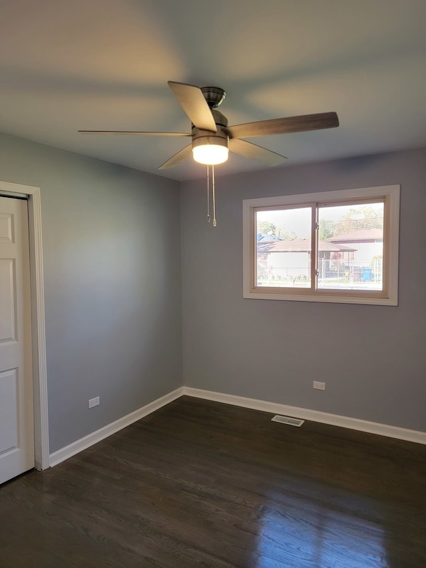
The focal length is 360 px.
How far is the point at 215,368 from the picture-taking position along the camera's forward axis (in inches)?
168

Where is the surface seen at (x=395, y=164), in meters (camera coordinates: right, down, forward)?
(1.61, -1.05, 3.21)

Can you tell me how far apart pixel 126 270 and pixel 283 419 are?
2207 millimetres

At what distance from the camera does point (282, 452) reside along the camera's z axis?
122 inches

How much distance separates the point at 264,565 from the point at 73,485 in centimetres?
147

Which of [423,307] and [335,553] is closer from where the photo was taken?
[335,553]

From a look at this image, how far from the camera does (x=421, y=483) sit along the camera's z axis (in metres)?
2.64

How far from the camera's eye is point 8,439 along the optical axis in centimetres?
271

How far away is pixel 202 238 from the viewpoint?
4258mm

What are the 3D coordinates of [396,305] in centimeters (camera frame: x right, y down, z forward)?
(165, 19, 327)

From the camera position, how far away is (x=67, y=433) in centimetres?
305

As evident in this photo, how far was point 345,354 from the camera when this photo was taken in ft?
11.6

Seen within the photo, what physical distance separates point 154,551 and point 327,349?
2307 millimetres

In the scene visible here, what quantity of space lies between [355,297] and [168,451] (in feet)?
7.25

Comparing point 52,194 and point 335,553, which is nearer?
point 335,553

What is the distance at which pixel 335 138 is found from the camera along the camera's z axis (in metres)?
2.80

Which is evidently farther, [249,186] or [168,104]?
[249,186]

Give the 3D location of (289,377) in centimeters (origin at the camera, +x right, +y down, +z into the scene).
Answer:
(80, 99, 383)

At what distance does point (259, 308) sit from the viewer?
3.96m

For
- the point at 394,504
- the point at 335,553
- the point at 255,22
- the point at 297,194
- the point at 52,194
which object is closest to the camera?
the point at 255,22

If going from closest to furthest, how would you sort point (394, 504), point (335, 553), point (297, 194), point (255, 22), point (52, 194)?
point (255, 22) → point (335, 553) → point (394, 504) → point (52, 194) → point (297, 194)

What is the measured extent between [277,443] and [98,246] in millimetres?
2399

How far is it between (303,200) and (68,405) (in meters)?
2.89
